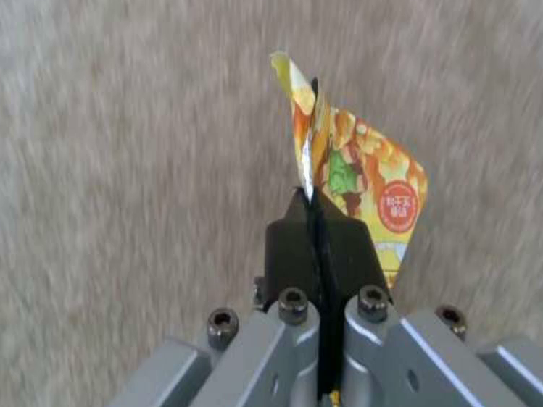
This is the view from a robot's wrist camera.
Q: What is the distance between the camera and point (338, 312) (cm)? Answer in a sentence.
A: The z-distance from the camera to point (338, 312) is 10.2 centimetres.
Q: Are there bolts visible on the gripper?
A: Yes, several dark bolts.
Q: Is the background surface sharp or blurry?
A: The background surface looks blurry, with a streaked look.
Q: If I'm looking through this camera, how far away is the yellow-orange snack wrapper located at (357, 184) (cm)? Answer in a sentence.
A: In camera coordinates, the yellow-orange snack wrapper located at (357, 184) has a depth of 15.3 centimetres.
Q: How far is point (466, 32) from where the picture was taken (cm)? Answer in a sentence.
A: Point (466, 32) has a depth from the camera of 17.4 centimetres.
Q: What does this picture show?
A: A gripper with black fingertips and grey metal parts holds a colorful, mostly yellow and orange wrapper above a brownish-grey surface.
